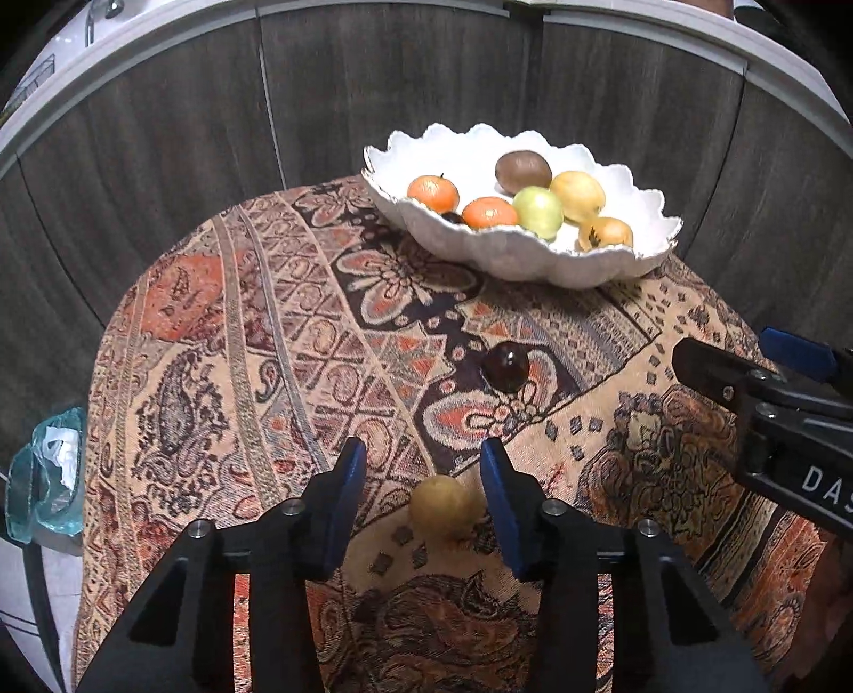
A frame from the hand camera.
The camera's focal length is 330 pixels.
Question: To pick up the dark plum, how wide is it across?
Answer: 2.6 centimeters.

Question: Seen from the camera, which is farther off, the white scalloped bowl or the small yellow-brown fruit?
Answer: The white scalloped bowl.

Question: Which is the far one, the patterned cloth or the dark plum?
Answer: The patterned cloth.

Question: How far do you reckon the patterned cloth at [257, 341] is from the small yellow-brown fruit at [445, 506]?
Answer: 15.7 centimeters.

